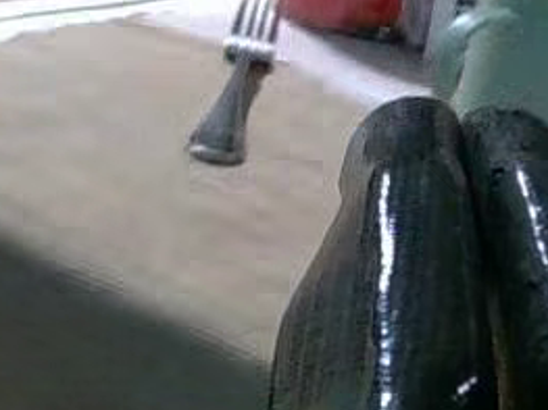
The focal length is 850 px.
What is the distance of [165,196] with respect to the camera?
27.2 centimetres

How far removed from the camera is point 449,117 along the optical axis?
9.0 cm

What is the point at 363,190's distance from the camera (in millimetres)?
75

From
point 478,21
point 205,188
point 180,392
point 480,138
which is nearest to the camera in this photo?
point 480,138

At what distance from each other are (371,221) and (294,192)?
22.6 cm

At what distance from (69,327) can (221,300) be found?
0.132ft

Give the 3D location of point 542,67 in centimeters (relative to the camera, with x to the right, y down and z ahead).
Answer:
(11.1, -5.7, 33.4)

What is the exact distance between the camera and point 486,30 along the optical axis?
0.340 metres

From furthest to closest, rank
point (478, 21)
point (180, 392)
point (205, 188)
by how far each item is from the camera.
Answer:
point (478, 21) → point (205, 188) → point (180, 392)

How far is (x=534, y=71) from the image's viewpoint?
0.336 m

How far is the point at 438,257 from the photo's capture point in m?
0.065

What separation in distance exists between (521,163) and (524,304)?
17 millimetres

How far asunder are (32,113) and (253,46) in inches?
6.28

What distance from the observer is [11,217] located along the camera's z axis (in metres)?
0.242

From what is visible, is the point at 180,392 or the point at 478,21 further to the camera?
the point at 478,21

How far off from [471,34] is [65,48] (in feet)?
0.604

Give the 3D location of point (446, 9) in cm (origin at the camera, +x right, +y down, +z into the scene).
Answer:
(10.4, -11.8, 48.9)

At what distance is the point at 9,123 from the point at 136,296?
4.27 inches

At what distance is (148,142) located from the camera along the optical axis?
0.310m

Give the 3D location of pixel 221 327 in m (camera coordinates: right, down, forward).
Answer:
(-0.012, 0.029, 0.214)

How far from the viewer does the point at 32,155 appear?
28.1 cm
